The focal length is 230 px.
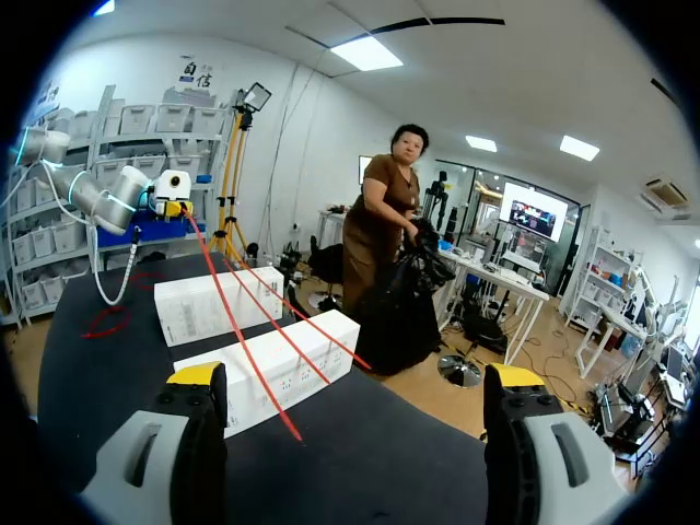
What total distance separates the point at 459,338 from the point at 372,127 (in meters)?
3.474

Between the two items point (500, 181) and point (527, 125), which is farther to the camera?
point (500, 181)

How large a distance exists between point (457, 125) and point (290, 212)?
324.0 centimetres

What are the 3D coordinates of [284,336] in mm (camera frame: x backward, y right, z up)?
(-297, -97, -94)

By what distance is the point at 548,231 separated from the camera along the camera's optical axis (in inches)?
54.95

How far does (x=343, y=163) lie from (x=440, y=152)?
3289 millimetres

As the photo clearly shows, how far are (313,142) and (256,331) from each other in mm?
2933

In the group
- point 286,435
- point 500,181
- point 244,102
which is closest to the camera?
point 286,435

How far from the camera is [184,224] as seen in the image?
1.483 m

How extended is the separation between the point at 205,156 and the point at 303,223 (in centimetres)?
167.3

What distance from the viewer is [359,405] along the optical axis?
1.075ft

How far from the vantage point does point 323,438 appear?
0.258 meters

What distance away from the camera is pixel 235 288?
0.399 m

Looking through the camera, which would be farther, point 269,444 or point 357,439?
point 357,439

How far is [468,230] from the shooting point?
17.237 ft

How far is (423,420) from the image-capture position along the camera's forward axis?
1.011 ft

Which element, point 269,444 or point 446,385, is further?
point 446,385

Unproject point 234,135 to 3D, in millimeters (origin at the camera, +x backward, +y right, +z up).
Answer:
(-1459, -985, 1078)

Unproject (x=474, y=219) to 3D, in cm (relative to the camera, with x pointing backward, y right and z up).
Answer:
(-509.9, 292.9, 120.1)

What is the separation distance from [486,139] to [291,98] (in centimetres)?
344.9

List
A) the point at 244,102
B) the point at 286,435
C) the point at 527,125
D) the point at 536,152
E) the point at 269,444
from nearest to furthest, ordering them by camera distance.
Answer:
the point at 269,444 < the point at 286,435 < the point at 244,102 < the point at 527,125 < the point at 536,152

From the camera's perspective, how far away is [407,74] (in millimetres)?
2063

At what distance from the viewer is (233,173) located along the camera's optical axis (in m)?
2.082
